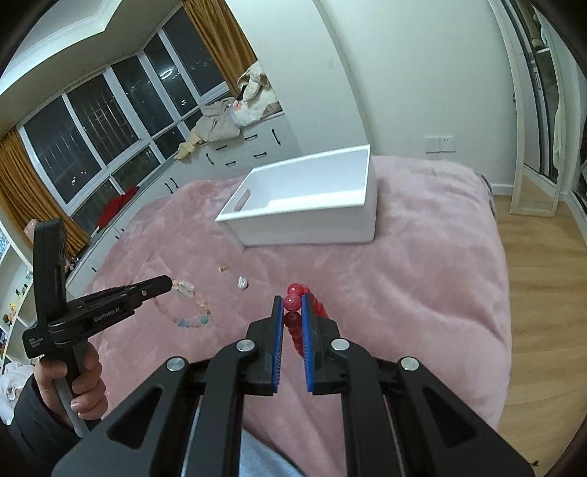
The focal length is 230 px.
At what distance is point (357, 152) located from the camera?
0.402m

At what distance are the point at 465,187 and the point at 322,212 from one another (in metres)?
0.294

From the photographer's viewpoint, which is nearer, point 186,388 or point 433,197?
point 186,388

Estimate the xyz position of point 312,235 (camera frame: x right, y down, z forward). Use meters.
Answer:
(0.032, -0.015, 0.390)

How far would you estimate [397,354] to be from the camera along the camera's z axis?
209 mm

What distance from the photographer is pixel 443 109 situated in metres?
0.776

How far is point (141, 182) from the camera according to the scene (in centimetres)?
216.5

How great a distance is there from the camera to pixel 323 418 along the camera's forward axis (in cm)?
19.9

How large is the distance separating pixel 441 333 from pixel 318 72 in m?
1.061

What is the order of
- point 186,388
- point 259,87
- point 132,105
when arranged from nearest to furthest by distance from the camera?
1. point 186,388
2. point 259,87
3. point 132,105

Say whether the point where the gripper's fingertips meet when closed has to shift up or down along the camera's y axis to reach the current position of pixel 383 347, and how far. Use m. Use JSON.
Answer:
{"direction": "down", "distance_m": 0.083}

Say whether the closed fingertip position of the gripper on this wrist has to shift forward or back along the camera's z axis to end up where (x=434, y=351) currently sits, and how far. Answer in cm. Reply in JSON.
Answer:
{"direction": "forward", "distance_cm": 6.0}

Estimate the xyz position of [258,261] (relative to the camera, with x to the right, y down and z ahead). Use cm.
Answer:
(-7.1, 3.5, 44.7)

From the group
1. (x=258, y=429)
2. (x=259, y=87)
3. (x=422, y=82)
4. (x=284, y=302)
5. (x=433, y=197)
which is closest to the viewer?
(x=284, y=302)

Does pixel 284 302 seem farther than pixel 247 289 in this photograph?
No

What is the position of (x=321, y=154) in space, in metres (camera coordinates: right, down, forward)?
(0.058, -0.186, 0.440)

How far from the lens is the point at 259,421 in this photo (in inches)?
8.82

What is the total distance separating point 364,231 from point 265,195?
30.3 cm

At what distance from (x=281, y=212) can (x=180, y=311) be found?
216 millimetres

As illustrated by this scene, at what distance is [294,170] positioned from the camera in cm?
48.6

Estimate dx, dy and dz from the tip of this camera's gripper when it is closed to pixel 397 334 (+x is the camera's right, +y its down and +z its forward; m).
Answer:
(0.120, 0.068, 0.098)

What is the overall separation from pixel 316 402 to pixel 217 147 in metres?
2.011

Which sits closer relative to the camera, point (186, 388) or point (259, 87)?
point (186, 388)

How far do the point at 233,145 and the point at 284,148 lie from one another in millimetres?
474

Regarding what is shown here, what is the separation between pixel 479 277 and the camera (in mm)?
215

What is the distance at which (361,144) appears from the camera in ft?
3.352

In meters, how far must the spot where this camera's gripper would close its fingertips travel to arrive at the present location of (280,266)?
0.281
